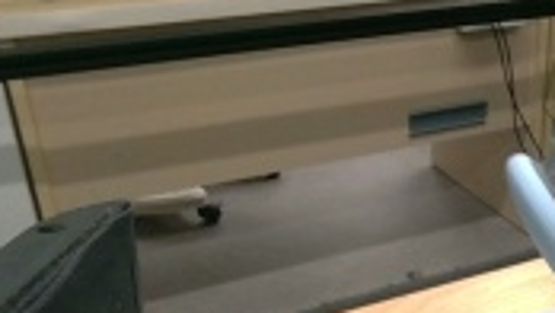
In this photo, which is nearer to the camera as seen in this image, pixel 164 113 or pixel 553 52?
pixel 164 113

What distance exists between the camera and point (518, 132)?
66.90 inches

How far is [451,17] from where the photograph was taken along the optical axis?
1.190 meters

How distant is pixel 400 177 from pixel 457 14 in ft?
3.610

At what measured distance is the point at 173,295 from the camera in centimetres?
172.7

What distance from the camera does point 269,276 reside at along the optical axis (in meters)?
1.763

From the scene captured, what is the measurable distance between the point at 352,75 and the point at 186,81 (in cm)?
35.5

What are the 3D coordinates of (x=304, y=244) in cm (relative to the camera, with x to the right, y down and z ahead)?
(8.0, 23.9, 189.2)

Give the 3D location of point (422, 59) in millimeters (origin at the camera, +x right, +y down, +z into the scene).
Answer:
(334, -222, 1560)

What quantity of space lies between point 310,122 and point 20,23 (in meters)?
0.596

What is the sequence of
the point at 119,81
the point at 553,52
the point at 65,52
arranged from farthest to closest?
the point at 553,52 → the point at 119,81 → the point at 65,52

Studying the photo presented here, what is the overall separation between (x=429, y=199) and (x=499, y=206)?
22.6 centimetres

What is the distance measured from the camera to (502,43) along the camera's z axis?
159.0 cm

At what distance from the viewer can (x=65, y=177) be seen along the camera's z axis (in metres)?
1.455

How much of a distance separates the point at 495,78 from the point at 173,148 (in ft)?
2.520

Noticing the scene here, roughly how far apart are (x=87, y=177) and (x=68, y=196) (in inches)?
2.13

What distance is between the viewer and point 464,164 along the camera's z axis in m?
2.067

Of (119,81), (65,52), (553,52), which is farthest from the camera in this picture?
(553,52)

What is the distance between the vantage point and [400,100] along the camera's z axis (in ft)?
5.206

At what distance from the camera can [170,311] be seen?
65.44 inches

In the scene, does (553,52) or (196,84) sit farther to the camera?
(553,52)

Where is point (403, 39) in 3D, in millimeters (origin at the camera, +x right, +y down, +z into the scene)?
(284, -259, 1528)

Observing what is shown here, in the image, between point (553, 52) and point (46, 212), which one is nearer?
point (46, 212)
